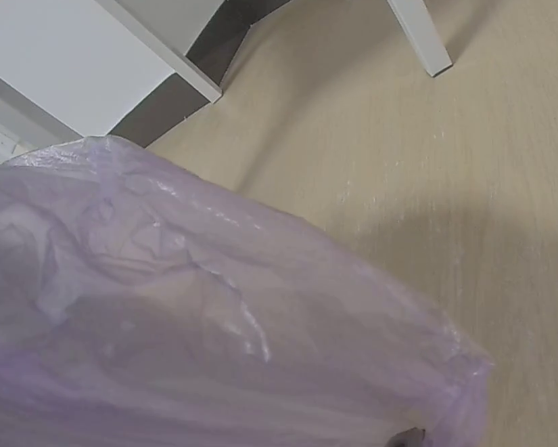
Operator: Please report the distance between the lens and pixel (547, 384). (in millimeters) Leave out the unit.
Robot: 145
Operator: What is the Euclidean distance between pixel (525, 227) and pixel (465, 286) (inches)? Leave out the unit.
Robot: 2.3
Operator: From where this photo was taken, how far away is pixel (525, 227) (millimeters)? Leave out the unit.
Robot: 195
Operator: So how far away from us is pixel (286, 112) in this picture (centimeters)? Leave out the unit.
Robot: 50.0
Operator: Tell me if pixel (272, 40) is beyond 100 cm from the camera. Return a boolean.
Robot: false
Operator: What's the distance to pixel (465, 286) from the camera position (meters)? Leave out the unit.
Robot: 0.211
